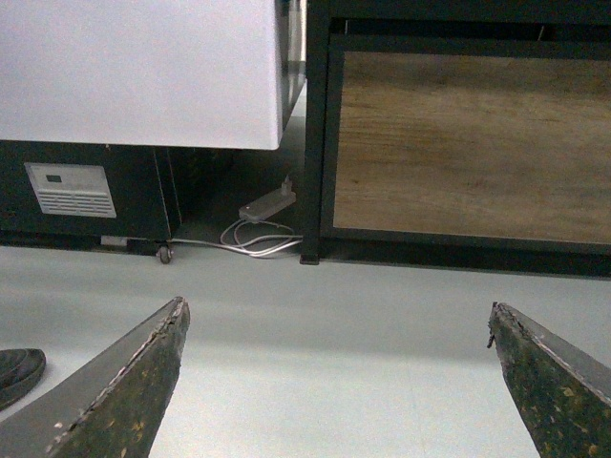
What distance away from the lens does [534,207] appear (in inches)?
34.90

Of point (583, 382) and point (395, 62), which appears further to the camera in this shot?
point (395, 62)

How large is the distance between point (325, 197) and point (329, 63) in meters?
0.295

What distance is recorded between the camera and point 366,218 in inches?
37.09

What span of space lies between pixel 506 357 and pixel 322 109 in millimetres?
759

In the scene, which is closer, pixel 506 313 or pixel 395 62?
pixel 506 313

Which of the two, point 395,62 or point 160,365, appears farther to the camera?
point 395,62

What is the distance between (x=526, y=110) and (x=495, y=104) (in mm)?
64

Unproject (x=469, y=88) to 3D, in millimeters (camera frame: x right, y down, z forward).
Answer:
(327, -288, 753)

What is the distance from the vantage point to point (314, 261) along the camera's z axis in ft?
3.331

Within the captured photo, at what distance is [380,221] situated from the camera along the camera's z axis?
3.105 ft

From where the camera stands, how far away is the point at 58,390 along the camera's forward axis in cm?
6.5

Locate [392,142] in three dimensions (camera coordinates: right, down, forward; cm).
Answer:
(19.3, -19.8, 83.4)

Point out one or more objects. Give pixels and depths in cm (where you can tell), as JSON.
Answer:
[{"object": "small caster", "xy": [164, 253], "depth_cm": 99.8}, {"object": "white power strip", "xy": [268, 204]}, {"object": "vent panel", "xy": [69, 188], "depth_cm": 93.8}]

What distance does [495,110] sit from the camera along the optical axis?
0.773 m

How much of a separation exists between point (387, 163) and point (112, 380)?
2.768ft

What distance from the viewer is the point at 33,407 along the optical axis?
0.062 metres

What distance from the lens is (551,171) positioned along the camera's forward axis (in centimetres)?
83.8
